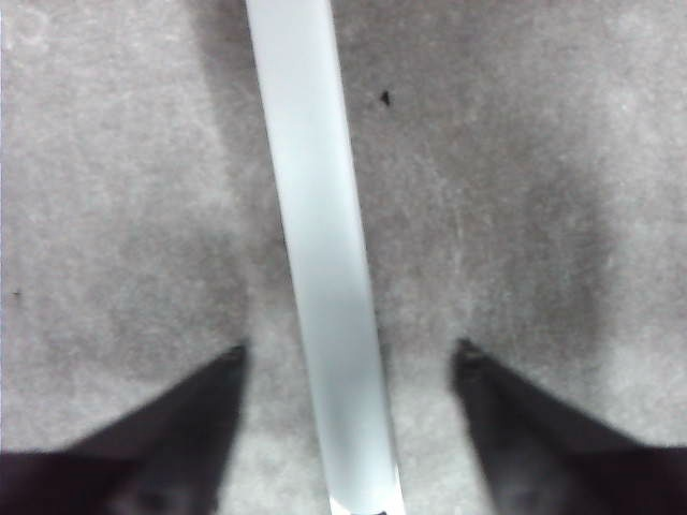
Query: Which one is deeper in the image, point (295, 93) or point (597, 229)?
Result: point (597, 229)
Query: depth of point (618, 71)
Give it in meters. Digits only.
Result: 0.137
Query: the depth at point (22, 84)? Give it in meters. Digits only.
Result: 0.139
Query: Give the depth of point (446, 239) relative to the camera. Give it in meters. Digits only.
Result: 0.135
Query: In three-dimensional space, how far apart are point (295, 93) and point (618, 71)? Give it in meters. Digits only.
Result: 0.092
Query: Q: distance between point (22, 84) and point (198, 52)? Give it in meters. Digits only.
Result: 0.051
